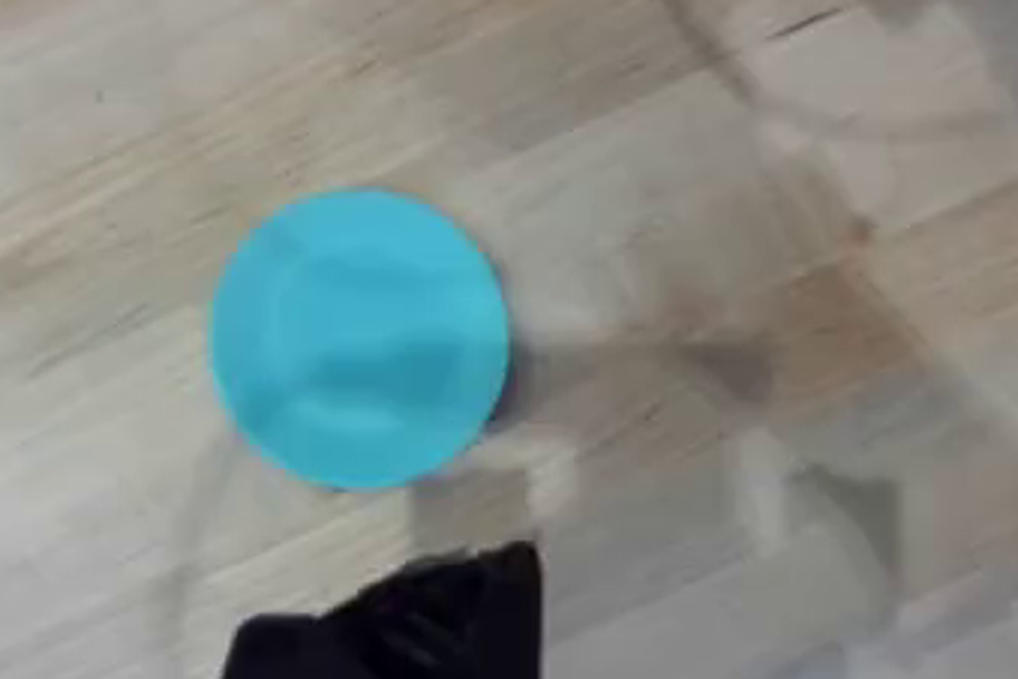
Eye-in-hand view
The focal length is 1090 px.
What distance is the teal plate from the camera at?
A: 73.3 cm
B: 42.3 cm

B

How wide must the gripper open to fit around the teal plate?
A: 20.4 cm
B: 36.3 cm
C: 11.5 cm
D: 64.5 cm

C

